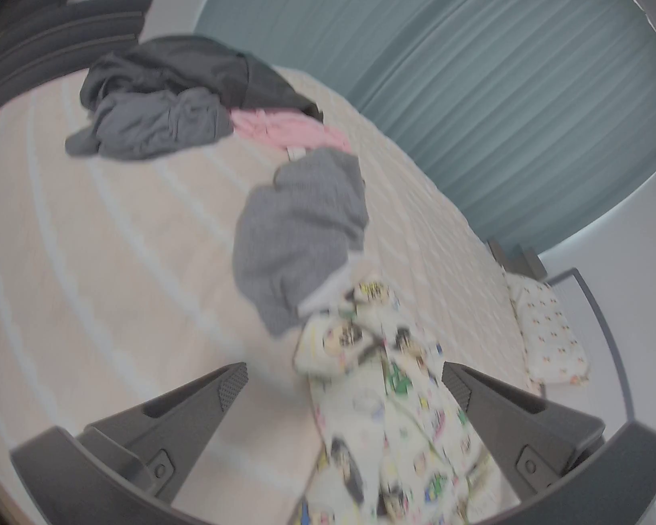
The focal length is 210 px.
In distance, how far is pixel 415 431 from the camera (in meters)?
0.206

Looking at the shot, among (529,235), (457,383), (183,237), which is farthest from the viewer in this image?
(529,235)

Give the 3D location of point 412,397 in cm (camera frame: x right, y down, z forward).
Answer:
(10.9, 17.8, 23.0)

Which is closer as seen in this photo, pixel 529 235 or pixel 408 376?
pixel 408 376

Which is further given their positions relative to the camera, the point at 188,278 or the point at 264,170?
the point at 264,170

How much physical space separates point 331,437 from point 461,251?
72.4cm

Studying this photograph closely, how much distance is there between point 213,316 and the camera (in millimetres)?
173

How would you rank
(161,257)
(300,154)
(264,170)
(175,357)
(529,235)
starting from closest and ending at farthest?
1. (175,357)
2. (161,257)
3. (264,170)
4. (300,154)
5. (529,235)

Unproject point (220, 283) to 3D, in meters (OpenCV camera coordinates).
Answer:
(-0.105, 0.020, 0.191)

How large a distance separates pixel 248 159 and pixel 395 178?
1.581 ft

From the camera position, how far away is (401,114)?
3.431ft

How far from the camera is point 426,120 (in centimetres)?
100.9

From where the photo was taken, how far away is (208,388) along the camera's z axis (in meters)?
0.066

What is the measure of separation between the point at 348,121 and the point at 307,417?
2.901ft

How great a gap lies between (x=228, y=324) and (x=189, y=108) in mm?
299

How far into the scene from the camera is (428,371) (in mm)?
261

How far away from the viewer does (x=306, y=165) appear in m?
0.246

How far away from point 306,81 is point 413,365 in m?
1.122

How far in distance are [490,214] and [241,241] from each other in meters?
1.605

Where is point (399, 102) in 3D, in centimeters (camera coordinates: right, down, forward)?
(41.1, -95.4, 100.0)

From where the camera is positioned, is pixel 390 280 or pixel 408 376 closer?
pixel 408 376

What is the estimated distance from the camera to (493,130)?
2.849 ft

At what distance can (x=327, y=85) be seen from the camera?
1.073 meters
